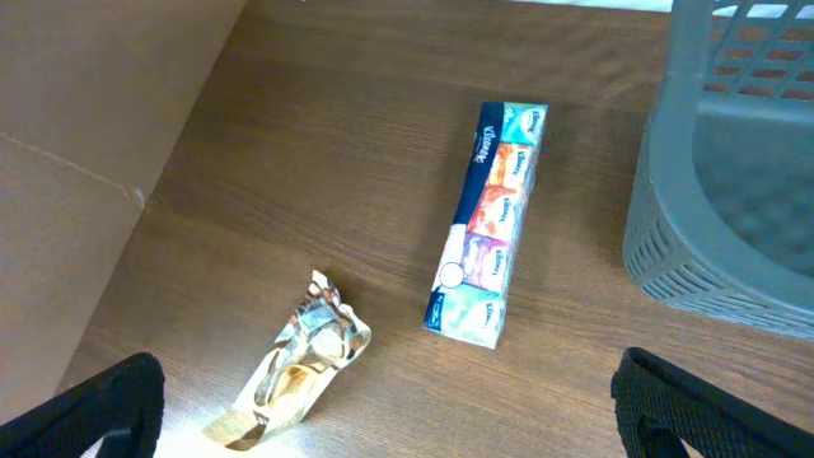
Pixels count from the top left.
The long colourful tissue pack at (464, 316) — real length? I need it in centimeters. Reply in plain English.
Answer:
My estimate is 26.6 centimetres.
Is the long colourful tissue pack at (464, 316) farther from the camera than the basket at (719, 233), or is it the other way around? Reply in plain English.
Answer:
The long colourful tissue pack is the farther one.
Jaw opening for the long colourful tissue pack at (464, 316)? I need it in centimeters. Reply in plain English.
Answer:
Roughly 7.0 centimetres.
